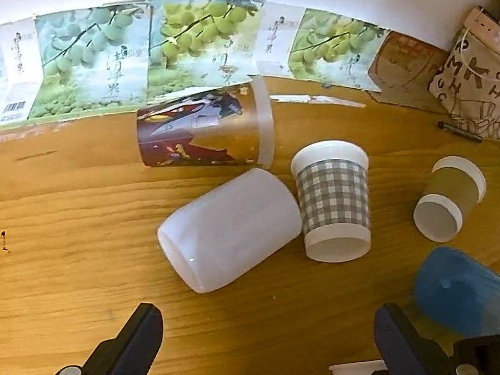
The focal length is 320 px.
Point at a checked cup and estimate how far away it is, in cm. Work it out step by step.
Pixel: (336, 200)
Edges: (328, 140), (333, 263)
Span in the image = √((333 − 328)² + (263 − 140)²) = 123 px
Physical span ≈ 10.1 cm
Distance from the camera = focal length × physical span ÷ span in the image = 320 × 10.1 ÷ 123 = 26.3 cm
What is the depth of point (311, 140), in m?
0.364
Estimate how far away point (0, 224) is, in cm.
21.5
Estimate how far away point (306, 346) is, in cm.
22.6
